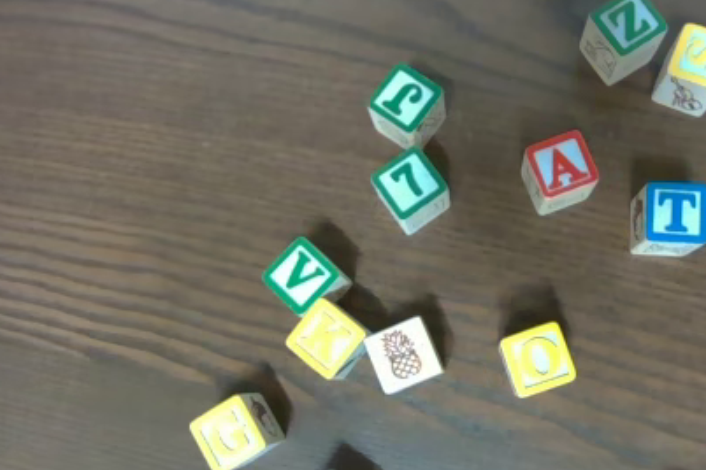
Query: depth from camera for the yellow block at (705,48)
(in cm) Reply in plain English.
Result: In this image, the depth of the yellow block at (705,48) is roughly 28.6 centimetres.
Query: How wide does the hand have to open to take the yellow-faced cube at (534,351)? (in cm) Reply in plain English.
Result: The width of the yellow-faced cube at (534,351) is 3.1 centimetres.
Query: Is the breadth of the blank yellow cube at (237,432) smaller than 7 centimetres?
Result: yes
